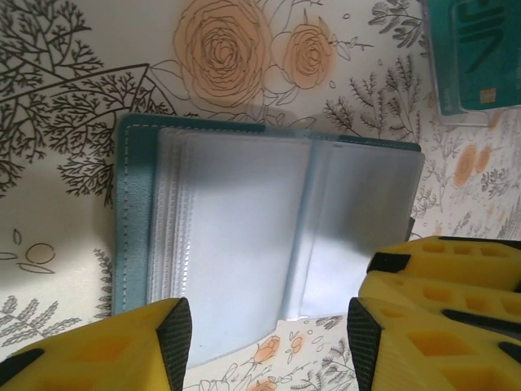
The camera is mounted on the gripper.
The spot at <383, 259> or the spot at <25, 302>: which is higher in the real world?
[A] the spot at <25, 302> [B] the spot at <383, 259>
B
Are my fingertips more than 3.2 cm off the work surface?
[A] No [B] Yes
B
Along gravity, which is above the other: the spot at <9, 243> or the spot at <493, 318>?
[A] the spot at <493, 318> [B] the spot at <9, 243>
A
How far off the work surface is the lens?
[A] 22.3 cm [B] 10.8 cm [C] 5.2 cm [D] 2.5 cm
B
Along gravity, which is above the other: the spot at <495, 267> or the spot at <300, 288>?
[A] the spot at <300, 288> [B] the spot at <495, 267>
B
